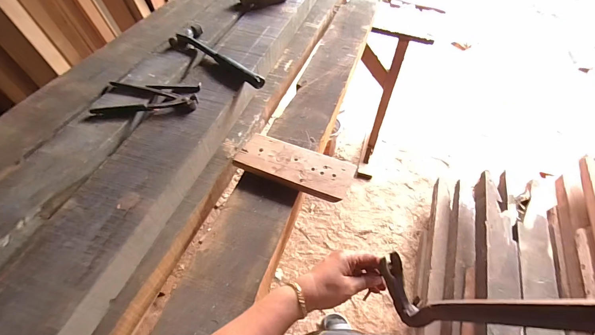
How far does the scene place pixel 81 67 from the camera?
763 mm

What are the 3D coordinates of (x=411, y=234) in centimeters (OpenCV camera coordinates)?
(54.0, 31.8, 145.5)

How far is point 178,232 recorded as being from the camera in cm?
59.0

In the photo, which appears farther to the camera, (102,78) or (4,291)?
(102,78)

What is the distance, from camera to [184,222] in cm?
60.2

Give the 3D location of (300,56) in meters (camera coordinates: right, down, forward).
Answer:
(0.011, -0.356, 0.982)

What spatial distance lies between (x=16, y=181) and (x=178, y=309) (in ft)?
1.219

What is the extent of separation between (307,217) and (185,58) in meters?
0.942

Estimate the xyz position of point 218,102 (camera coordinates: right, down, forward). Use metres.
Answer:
(-0.178, -0.148, 0.694)

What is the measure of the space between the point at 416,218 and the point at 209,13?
1.251 meters

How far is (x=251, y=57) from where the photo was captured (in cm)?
79.2

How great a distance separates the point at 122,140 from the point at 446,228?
1.230 metres

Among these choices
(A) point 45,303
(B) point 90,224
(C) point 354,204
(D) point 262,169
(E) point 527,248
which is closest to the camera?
(A) point 45,303

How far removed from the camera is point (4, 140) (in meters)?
0.592

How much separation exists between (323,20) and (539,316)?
1065 millimetres

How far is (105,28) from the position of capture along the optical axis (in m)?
1.210

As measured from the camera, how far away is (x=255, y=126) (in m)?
0.785

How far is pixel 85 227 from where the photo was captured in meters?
0.495

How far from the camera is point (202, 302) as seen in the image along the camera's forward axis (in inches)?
19.91

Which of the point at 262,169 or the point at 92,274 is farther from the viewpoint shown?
the point at 262,169

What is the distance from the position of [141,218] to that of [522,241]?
1269 mm

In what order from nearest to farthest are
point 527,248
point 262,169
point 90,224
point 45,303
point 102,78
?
point 45,303 < point 90,224 < point 262,169 < point 102,78 < point 527,248

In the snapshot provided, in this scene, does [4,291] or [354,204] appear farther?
[354,204]
